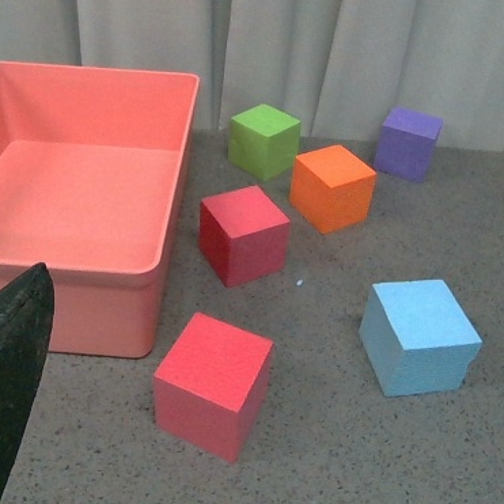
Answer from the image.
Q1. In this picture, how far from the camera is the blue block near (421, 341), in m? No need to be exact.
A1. The camera is 0.38 meters from the blue block near (421, 341).

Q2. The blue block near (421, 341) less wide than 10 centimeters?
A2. Yes

